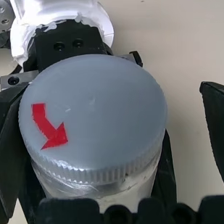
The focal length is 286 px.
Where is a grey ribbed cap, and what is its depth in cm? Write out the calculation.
Position in the image: (93, 120)
Endpoints: (19, 112), (165, 125)
Size in the image = √((165 - 19)² + (125 - 112)²) = 147 px
Actual size ≈ 4.9 cm
Distance from the camera = focal length × actual size / size in the image = 286 × 4.9 / 147 = 9.5 cm
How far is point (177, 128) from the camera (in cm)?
27.4
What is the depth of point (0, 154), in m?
0.08
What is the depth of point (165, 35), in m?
0.37
